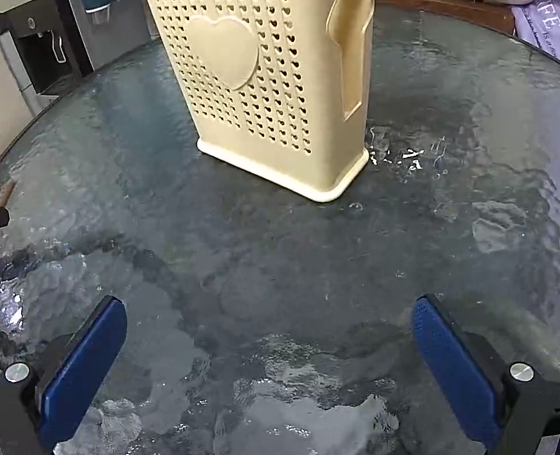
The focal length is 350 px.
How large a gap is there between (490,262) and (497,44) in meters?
0.382

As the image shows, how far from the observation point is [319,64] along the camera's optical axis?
0.156 metres

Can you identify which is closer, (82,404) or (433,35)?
(82,404)

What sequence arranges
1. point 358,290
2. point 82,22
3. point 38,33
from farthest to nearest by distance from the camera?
point 38,33 → point 82,22 → point 358,290

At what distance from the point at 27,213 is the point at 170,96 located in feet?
0.661

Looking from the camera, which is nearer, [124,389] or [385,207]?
[124,389]

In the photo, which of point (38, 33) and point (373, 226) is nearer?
point (373, 226)

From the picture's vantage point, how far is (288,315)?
0.184 metres

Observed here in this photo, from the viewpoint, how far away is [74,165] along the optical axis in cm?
30.4

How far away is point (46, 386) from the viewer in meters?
0.063

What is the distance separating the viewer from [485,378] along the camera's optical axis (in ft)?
0.222

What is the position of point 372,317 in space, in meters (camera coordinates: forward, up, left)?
(0.177, -0.048, -0.048)

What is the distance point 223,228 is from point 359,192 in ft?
0.308

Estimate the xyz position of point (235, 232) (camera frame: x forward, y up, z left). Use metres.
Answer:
(0.225, -0.003, 0.029)

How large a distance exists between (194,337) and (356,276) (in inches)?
3.73

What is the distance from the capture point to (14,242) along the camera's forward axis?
24.5 cm

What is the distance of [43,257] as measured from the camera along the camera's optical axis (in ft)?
0.757

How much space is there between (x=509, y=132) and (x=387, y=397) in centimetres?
24.5

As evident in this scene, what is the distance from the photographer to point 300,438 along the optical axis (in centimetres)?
14.2

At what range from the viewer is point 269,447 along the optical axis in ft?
0.461

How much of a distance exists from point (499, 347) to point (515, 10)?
0.666m

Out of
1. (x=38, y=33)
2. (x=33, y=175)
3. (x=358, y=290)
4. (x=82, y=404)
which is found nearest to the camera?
(x=82, y=404)

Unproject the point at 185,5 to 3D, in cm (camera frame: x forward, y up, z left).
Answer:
(17.0, 12.7, 5.4)
